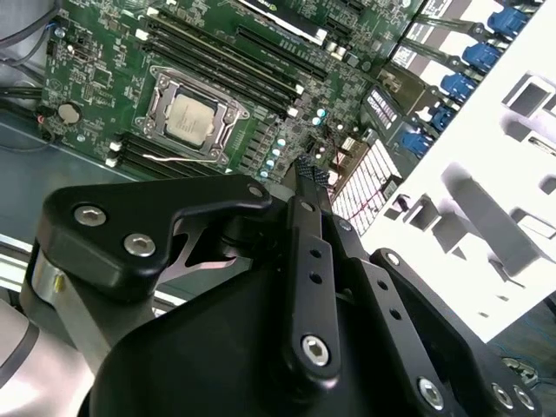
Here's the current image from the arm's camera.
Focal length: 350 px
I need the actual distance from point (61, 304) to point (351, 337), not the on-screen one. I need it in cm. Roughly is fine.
about 6 centimeters
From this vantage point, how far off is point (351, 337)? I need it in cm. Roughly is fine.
about 8 centimeters
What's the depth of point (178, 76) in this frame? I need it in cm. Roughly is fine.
about 32 centimeters
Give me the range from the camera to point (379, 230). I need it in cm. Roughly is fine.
about 23 centimeters
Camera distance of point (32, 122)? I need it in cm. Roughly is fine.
about 37 centimeters
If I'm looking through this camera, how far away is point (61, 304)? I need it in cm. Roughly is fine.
about 7 centimeters
